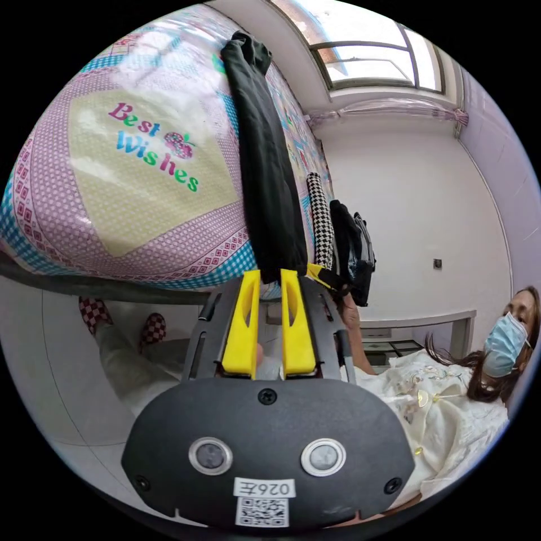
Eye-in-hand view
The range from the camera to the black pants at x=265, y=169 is 180 millimeters.
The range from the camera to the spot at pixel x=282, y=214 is 199 millimeters.
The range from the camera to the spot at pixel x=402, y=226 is 1042 millimeters.
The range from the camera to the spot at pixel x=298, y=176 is 430 millimeters.
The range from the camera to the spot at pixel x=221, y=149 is 145 millimeters.
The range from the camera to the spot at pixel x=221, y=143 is 143 millimeters.
